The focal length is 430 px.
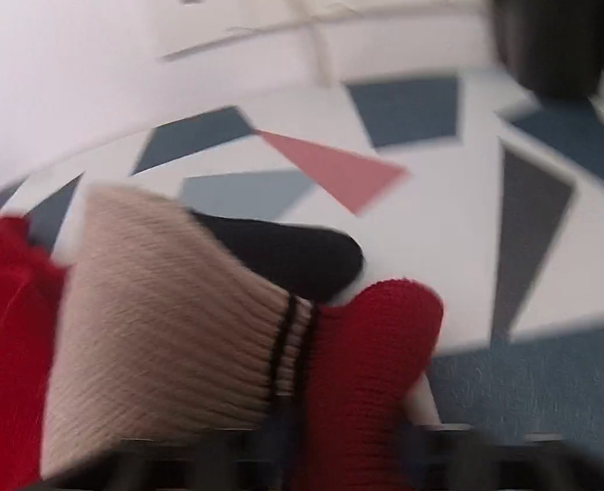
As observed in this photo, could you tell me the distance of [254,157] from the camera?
12.45 inches

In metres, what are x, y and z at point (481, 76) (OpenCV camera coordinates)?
(0.156, -0.157, 0.353)

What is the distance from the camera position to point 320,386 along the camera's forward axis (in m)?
0.129

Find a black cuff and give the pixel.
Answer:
(294,253)

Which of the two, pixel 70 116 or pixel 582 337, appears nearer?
pixel 582 337

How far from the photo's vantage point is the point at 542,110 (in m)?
0.305

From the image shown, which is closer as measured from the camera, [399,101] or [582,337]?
[582,337]

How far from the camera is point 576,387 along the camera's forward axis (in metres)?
0.156

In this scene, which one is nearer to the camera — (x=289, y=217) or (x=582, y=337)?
(x=582, y=337)

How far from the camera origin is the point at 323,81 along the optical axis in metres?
0.377

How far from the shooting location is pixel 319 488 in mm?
111

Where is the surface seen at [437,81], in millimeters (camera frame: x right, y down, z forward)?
(114, -147, 355)

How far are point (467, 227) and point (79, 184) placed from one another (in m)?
0.316

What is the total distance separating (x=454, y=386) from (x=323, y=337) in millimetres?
71

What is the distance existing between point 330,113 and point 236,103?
0.098 metres

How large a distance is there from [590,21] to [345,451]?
33.8 centimetres

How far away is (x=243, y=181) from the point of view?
0.298m

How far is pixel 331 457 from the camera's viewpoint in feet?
0.377
